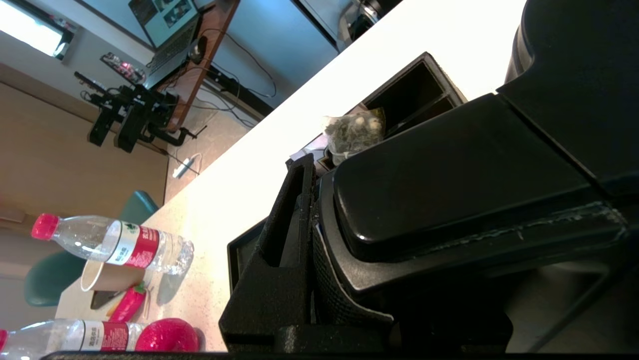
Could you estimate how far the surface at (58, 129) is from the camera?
2.43 m
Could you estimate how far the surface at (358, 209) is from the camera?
0.07 m
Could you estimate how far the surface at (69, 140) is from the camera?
2.45 m
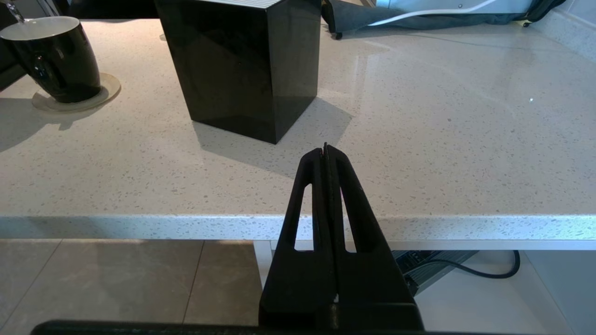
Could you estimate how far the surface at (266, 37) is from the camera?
0.26 m
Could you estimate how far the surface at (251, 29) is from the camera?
0.26 m
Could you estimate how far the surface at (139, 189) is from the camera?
0.30 m
